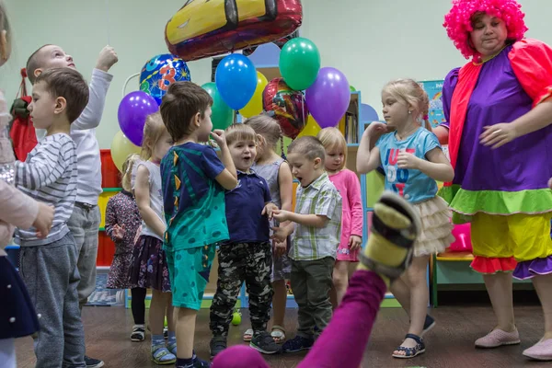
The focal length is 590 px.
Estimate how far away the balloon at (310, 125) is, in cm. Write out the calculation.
Edge pixels: (310, 114), (298, 137)
True size ≈ 17.2 cm
Size in the image = √((310 - 298)² + (137 - 114)²) = 26 px
Distance from the camera = focal length · true size / size in the image = 590 · 17.2 / 26 = 390.3 cm
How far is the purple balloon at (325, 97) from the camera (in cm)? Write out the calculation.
Edge pixels: (326, 66), (326, 127)
True size ≈ 37.3 cm
Size in the image = 127 - 66 = 61 px
Distance from the camera = focal length · true size / size in the image = 590 · 37.3 / 61 = 360.8 cm
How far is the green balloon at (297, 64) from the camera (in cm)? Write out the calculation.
Edge pixels: (299, 37), (299, 90)
True size ≈ 32.1 cm
Size in the image = 90 - 37 = 53 px
Distance from the camera = focal length · true size / size in the image = 590 · 32.1 / 53 = 357.3 cm
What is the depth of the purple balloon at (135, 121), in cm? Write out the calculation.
Edge pixels: (147, 93), (126, 137)
True size ≈ 28.1 cm
Size in the image = √((147 - 126)² + (137 - 93)²) = 49 px
Distance from the camera = focal length · true size / size in the image = 590 · 28.1 / 49 = 338.3 cm
